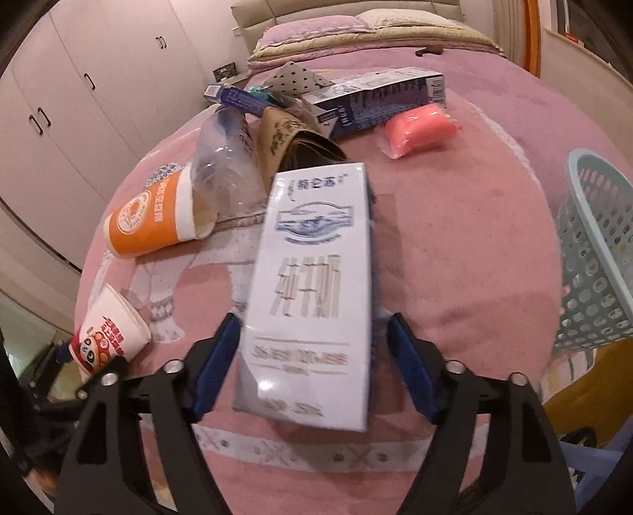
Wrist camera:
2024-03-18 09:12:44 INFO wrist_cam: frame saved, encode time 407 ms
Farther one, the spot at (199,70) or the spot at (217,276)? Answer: The spot at (199,70).
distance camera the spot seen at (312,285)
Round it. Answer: Around 4 inches.
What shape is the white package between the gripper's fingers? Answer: It is a long rectangular box.
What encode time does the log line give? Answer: 407 ms
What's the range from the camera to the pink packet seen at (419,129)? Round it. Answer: The pink packet seen at (419,129) sits about 6 inches away.
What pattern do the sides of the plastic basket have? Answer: Rows of small holes
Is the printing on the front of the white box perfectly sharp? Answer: No, the smaller printing looks somewhat soft and blurred.
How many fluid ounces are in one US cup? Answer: 8 fluid ounces
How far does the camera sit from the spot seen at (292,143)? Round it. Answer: 6 inches, roughly.
